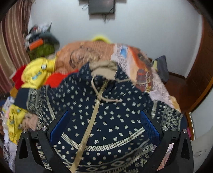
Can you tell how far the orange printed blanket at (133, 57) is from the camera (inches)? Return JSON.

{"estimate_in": 20.5}

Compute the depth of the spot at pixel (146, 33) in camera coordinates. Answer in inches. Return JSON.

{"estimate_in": 38.1}

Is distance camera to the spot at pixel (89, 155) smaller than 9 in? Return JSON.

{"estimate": true}

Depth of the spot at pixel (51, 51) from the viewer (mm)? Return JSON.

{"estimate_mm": 1263}

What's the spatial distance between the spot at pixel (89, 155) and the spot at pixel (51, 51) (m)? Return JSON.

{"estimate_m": 1.761}

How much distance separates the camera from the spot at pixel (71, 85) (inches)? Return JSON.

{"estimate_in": 11.2}

